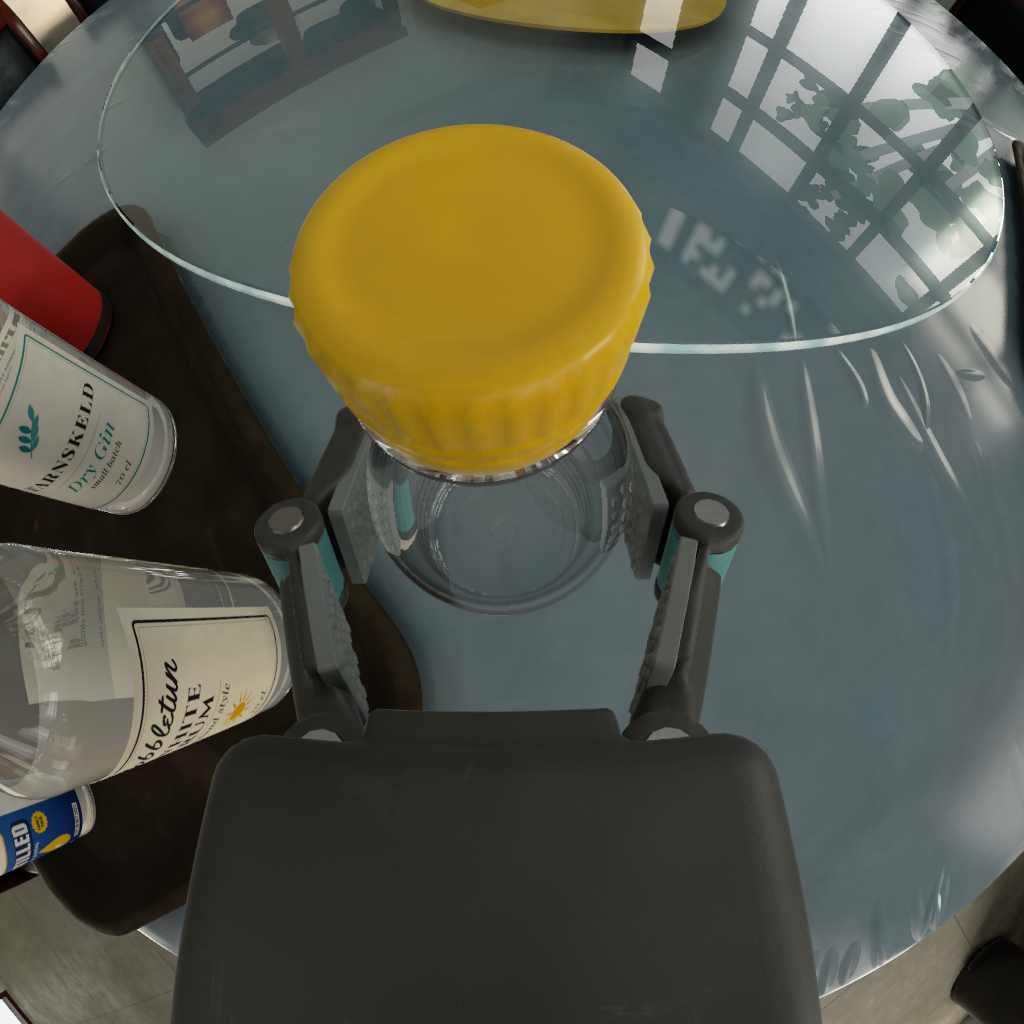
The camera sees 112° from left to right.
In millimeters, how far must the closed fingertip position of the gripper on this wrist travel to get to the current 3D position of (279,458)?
179

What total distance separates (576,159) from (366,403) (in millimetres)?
28

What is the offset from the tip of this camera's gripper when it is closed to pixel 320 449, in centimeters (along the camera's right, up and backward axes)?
(-10.8, 2.2, -15.4)

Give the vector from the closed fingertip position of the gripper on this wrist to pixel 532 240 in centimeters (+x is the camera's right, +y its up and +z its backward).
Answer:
(0.5, 0.7, 9.9)

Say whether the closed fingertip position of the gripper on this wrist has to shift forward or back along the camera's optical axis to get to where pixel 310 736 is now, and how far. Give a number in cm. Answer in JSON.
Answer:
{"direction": "back", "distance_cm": 7.0}

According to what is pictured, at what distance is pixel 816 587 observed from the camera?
10.84 inches

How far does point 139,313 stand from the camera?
0.30 m

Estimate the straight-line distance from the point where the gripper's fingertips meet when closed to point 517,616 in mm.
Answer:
155

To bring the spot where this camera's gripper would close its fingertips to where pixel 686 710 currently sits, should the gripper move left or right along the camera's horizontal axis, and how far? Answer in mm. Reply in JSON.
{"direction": "right", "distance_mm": 32}

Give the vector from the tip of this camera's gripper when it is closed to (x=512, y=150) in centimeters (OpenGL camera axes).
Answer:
(0.3, 1.8, 9.7)

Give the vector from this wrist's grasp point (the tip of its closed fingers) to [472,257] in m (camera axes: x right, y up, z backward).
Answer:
(0.000, 0.005, 0.099)

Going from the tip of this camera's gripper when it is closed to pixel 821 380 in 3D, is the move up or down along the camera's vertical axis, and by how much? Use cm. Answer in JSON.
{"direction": "up", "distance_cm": 7.2}

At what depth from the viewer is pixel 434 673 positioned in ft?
0.89

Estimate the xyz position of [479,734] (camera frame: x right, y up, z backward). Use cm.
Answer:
(-0.4, -2.7, -6.0)

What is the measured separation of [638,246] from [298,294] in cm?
2.7

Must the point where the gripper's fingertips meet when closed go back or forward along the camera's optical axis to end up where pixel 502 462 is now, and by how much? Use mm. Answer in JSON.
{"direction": "back", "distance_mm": 86}

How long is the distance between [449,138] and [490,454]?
0.03m

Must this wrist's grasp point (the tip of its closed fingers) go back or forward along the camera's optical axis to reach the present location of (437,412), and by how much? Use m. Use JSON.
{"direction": "back", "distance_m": 0.099}

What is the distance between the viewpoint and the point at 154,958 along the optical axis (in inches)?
33.62

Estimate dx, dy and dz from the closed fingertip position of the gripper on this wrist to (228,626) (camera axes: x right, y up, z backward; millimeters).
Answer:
(-115, -62, -58)
